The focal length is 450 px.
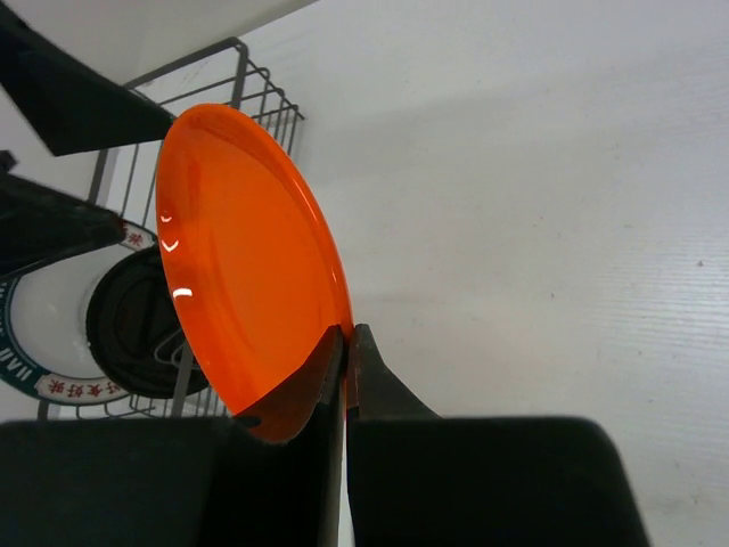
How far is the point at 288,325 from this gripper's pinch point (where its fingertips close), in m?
0.045

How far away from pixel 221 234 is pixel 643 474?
273 millimetres

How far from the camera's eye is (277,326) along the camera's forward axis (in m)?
0.193

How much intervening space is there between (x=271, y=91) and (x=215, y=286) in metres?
0.360

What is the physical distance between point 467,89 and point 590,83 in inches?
3.92

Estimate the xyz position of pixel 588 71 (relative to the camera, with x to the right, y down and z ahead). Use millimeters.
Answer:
(163, -151, 328)

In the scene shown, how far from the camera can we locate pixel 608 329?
288 mm

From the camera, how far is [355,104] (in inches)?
18.08

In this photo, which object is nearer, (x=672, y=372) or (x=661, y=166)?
(x=672, y=372)

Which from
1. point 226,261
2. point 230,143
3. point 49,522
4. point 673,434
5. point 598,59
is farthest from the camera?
point 598,59

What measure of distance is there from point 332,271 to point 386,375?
50 mm

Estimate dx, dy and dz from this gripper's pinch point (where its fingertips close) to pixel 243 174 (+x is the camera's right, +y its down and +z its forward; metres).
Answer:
(-0.044, -0.060, 0.031)

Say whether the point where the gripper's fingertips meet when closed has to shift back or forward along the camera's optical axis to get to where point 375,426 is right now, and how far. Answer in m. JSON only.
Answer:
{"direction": "back", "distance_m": 0.115}

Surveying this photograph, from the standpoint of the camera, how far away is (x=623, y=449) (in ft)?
0.887

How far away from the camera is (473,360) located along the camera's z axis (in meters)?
0.336

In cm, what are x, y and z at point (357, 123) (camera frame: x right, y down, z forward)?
(-1.0, -15.4, 45.3)

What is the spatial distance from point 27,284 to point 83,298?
2.01 inches

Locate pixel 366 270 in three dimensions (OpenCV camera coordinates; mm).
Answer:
(0, -6, 409)

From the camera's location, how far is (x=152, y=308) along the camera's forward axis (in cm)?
41.6

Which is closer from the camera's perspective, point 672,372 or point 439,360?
point 672,372

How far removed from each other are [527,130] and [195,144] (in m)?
0.258

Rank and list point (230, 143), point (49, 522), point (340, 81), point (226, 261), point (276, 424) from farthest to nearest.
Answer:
point (340, 81) > point (226, 261) > point (230, 143) > point (276, 424) > point (49, 522)

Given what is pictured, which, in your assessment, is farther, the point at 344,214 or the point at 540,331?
the point at 344,214

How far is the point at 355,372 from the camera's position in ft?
0.329

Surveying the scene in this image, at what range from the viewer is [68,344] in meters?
0.464

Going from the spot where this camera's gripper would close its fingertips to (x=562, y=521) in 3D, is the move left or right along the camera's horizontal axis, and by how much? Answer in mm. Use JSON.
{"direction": "right", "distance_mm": 18}

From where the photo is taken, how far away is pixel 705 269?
265mm
